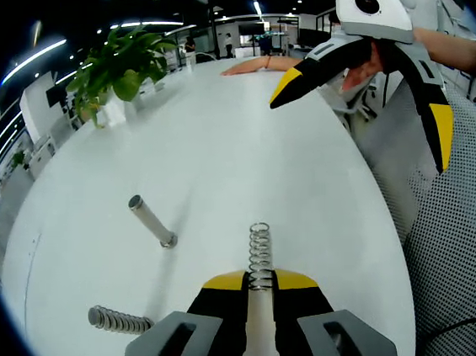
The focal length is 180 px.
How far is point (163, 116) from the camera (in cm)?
35.6
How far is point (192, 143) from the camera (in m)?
0.253
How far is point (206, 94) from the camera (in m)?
0.430
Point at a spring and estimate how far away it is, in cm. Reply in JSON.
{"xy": [260, 266], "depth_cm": 12.3}
